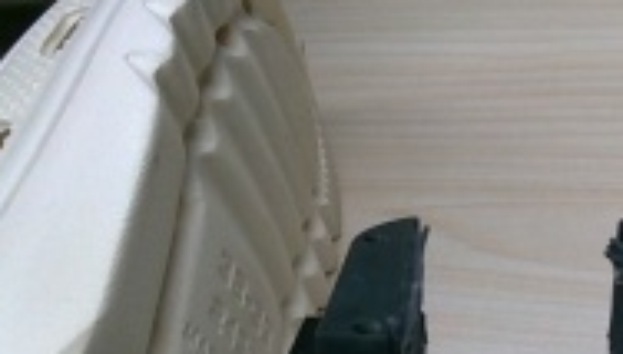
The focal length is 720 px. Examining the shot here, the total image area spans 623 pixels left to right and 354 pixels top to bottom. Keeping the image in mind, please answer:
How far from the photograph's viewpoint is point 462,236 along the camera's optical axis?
23.4 cm

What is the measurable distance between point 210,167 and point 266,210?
27 millimetres

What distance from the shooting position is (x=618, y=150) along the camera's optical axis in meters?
0.246

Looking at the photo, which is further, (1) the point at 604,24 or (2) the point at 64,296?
(1) the point at 604,24

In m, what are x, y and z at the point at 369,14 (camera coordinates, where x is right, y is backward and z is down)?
(0.029, -0.358, -0.079)

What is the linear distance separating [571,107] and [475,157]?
0.046 meters

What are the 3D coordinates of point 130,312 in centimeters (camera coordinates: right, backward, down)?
(-2.8, -12.1, 2.2)

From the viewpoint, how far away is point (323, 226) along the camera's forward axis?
0.754 feet

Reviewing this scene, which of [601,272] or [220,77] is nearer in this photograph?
[220,77]

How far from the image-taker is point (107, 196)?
0.128m

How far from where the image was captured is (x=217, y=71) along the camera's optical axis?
17.5cm

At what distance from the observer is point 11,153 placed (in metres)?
0.145

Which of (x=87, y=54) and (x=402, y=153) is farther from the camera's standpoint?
(x=402, y=153)

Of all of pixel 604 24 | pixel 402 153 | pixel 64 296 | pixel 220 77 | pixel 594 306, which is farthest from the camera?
pixel 604 24

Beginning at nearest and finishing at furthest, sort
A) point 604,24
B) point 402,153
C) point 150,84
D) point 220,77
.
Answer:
point 150,84 → point 220,77 → point 402,153 → point 604,24

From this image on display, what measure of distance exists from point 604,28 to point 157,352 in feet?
0.835

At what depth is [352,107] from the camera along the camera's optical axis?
30.2cm

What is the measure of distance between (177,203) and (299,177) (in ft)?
0.243

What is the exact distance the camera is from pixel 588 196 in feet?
0.766

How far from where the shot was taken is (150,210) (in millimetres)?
131

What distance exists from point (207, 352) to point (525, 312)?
0.335 ft

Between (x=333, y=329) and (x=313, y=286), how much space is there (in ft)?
0.462

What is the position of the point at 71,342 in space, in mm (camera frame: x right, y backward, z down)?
(-34, -112, 24)
